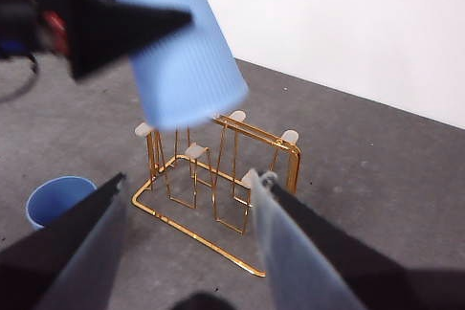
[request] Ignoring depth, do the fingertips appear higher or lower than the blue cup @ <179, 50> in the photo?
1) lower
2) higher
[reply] 1
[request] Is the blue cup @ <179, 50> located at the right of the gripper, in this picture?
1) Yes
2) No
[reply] 2
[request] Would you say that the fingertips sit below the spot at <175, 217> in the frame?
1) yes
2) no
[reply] 2
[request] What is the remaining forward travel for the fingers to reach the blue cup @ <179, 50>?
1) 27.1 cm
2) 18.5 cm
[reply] 2
